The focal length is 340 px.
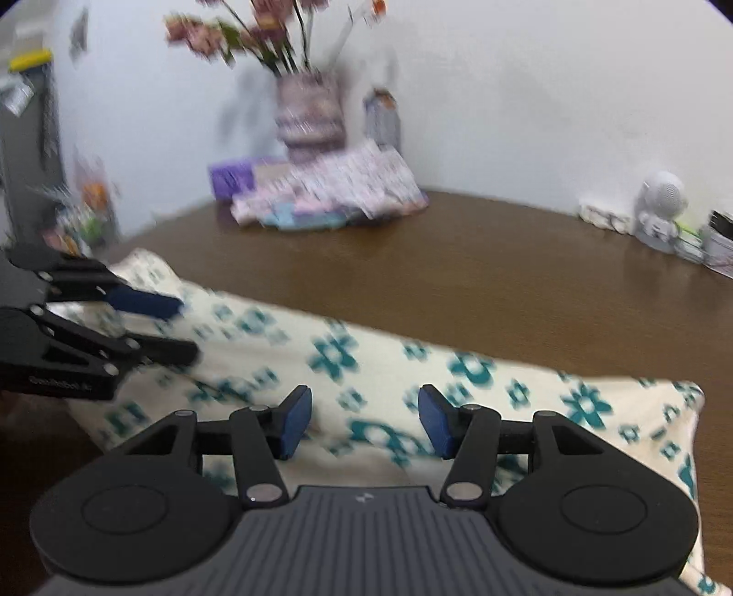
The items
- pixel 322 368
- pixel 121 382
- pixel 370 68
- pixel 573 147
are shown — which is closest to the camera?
pixel 121 382

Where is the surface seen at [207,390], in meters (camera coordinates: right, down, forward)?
(-0.091, 0.047, 0.178)

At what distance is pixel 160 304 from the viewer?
8.54 inches

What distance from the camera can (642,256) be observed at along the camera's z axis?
375mm

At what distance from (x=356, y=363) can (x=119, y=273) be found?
0.317 metres

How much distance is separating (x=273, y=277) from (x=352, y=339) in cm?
14.5

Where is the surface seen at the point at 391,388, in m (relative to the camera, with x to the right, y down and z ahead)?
(0.014, 0.044, 0.185)

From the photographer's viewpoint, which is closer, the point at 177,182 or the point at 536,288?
the point at 536,288

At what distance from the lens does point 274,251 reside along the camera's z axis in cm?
37.3

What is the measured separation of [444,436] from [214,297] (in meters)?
0.235

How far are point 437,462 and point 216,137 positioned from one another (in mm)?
1025

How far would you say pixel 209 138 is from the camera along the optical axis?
2.829 ft

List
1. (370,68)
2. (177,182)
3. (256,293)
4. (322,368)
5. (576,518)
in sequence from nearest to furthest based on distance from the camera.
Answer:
(576,518)
(322,368)
(256,293)
(370,68)
(177,182)

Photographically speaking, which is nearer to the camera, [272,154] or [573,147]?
[573,147]

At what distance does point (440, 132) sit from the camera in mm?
582

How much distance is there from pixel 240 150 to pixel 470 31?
66.2 cm

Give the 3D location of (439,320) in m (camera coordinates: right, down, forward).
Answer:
(0.056, 0.009, 0.254)

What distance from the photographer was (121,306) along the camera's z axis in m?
0.192

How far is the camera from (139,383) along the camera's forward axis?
17.8 centimetres

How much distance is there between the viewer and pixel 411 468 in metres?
0.133

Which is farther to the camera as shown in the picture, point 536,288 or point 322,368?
point 536,288

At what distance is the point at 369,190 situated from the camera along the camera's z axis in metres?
0.442

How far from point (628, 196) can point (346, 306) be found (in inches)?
21.92
